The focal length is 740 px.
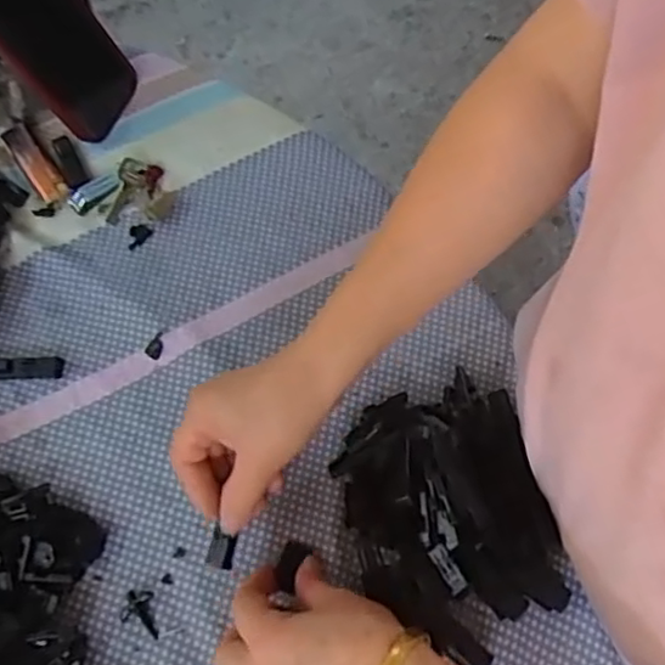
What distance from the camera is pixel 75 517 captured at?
0.47m

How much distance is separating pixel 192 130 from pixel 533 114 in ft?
1.04

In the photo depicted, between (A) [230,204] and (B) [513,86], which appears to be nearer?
(B) [513,86]

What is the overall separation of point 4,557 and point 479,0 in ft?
5.50

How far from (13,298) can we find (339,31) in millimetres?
1386

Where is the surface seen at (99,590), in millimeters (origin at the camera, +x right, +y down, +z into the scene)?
(-135, 149, 459)

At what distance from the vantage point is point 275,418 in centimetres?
40.2

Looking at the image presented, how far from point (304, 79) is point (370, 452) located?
1.37 m

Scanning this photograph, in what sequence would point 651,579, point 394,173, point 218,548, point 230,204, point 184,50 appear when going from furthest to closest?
1. point 184,50
2. point 394,173
3. point 230,204
4. point 218,548
5. point 651,579

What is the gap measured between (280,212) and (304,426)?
0.691ft

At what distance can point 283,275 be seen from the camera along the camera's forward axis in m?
0.54

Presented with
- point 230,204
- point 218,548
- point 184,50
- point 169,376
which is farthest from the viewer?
point 184,50

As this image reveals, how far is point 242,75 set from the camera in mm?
1655

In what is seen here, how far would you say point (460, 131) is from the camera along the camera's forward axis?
1.269 ft

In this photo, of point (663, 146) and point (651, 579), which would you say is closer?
point (663, 146)

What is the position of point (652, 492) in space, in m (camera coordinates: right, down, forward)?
(0.118, 0.059, 0.269)

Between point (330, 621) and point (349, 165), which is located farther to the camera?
point (349, 165)

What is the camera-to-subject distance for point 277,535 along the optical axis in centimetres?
47.0

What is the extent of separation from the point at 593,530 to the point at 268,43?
5.109 ft

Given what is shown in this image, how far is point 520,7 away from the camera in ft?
5.59

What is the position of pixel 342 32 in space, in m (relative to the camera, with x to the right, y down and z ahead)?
(0.023, -0.710, 1.717)

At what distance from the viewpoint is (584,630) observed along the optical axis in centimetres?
42.6

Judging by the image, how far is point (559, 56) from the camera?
35.0 centimetres
